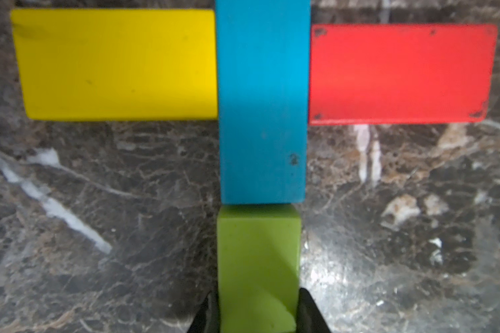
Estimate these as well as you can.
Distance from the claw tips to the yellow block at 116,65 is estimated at 0.095 m.
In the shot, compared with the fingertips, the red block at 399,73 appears higher.
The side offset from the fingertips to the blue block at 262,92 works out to 0.003 m to the right.
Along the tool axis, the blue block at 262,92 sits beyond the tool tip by 0.012 m.
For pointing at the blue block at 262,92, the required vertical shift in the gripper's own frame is up.
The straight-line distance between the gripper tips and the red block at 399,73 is 0.096 m.
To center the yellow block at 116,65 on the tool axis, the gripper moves 0.042 m to the left and 0.084 m up.
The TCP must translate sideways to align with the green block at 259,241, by 0.002 m to the right.
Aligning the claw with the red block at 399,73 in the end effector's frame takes 0.047 m to the right and 0.082 m up.
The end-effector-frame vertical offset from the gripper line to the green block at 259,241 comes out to 0.031 m up.
